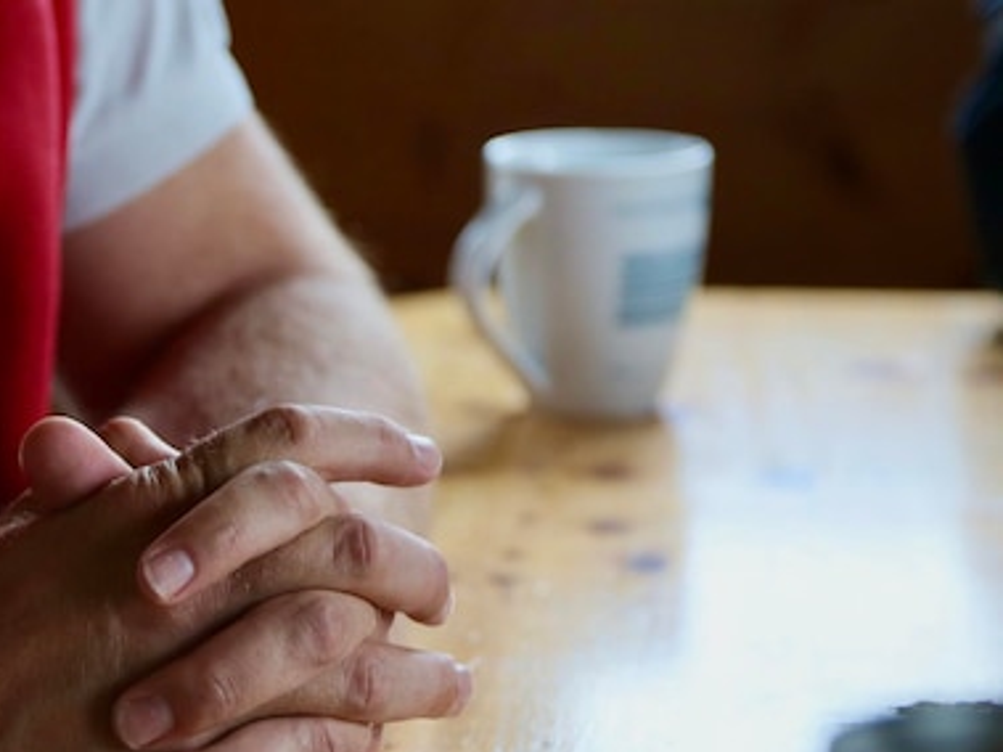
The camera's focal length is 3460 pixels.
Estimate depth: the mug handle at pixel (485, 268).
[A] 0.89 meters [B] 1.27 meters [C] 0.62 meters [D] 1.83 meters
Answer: [B]
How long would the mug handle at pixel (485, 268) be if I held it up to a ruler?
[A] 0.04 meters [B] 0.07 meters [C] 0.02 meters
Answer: [B]
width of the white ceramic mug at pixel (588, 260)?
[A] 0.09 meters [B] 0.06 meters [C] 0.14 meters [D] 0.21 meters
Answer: [A]
